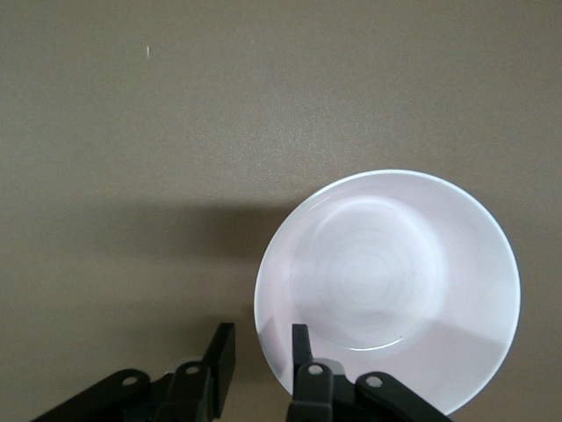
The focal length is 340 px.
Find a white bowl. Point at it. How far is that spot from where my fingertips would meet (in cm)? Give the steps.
Where the fingertips would meet: pixel (262, 343), depth ≈ 16.4 cm
White bowl: pixel (395, 265), depth ≈ 19.4 cm
Forward = object depth - fingertip depth = 19.4 - 16.4 = 3.0 cm
Right of the fingertips ≈ 7.4 cm
Down from the fingertips ≈ -3.3 cm
Straight-line distance = √(forward² + right² + down²) = √(3.0² + 7.4² + (-3.3)²) = 8.6 cm
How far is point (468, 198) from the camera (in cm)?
14.7
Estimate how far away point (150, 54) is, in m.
0.18
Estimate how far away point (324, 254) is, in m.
0.19
